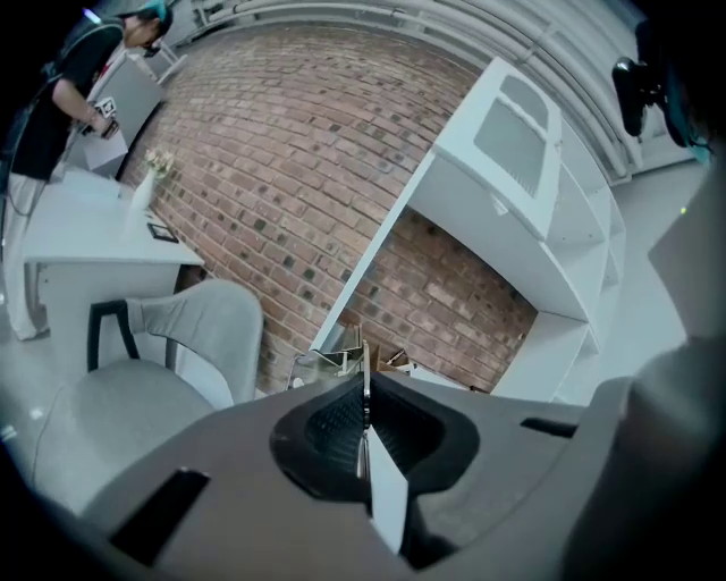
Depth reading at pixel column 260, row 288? About 574 millimeters.
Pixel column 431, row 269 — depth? About 576 millimeters.
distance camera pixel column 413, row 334 About 597 millimeters.
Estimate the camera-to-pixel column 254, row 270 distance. About 567 millimeters.
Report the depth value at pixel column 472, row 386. About 549 millimeters.
